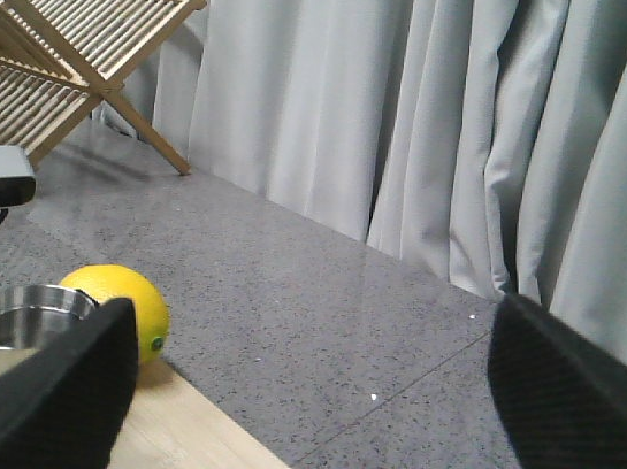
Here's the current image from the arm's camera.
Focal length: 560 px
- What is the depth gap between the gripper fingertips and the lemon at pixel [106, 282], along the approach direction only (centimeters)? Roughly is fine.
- The lemon at pixel [106, 282] is 22 centimeters ahead.
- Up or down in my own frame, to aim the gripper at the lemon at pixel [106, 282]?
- Go down.
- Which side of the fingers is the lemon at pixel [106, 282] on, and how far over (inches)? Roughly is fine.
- From here, 5 inches left.
